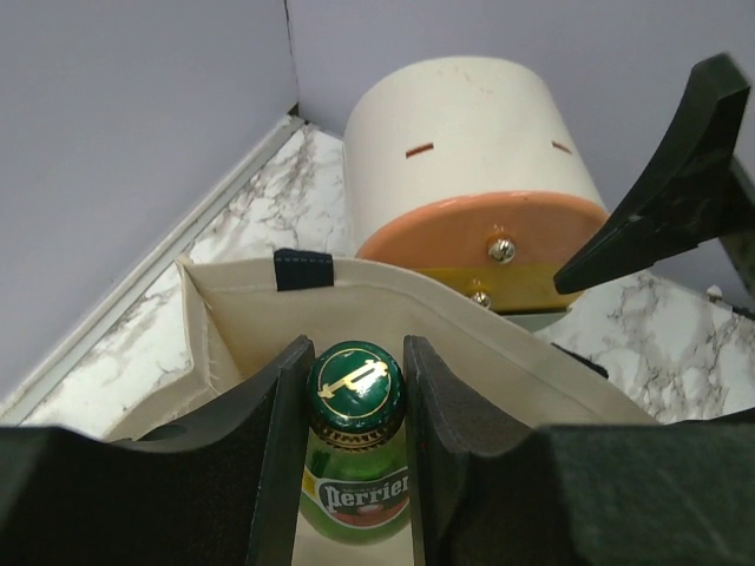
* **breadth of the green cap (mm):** 25
